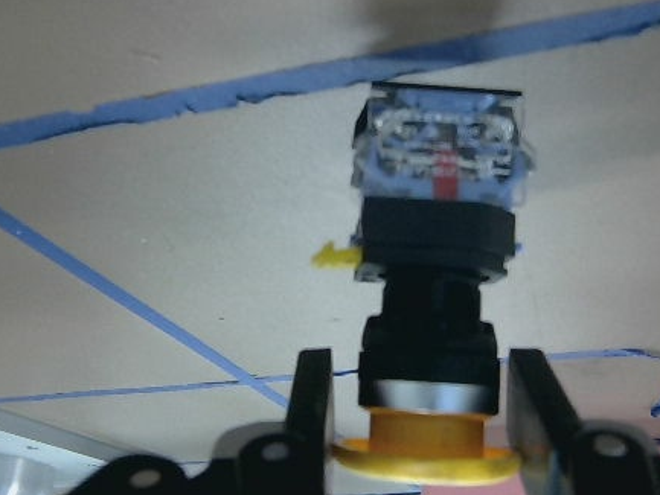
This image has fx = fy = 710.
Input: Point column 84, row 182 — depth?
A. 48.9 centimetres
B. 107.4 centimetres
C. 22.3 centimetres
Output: C
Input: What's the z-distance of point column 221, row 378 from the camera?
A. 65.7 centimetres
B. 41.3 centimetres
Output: B
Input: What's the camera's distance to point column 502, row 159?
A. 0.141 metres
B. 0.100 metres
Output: A
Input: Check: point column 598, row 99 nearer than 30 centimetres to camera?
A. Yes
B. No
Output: A
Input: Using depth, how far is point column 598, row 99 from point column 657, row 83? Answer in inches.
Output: 0.6 inches.
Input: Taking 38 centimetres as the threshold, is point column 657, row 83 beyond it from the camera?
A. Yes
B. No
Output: B
